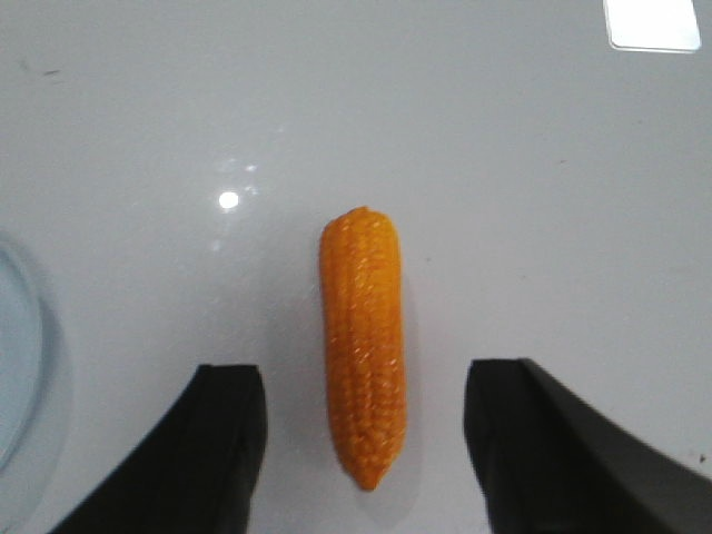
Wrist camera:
1. Distance of the spot at pixel 302,455 relative to the spot at pixel 260,161 (cm)?
18.1 cm
2. Give me the range from the camera to the spot at pixel 230,259. (in cm)
32.5 cm
3. How far away does the spot at pixel 520,149 sit from the point where this was shot (cm)?
35.7 cm
4. Give the depth of the spot at pixel 260,161 relative to the camera. (in cm)
35.3 cm
5. At what distance from the camera does the spot at pixel 302,455 appear (cm)?
28.1 cm
6. I want to know how far the spot at pixel 230,259 is from the spot at pixel 439,227. (in cm)
12.7 cm
7. Where along the depth axis is the spot at pixel 118,112, counting from the camera (cm)?
36.8 cm
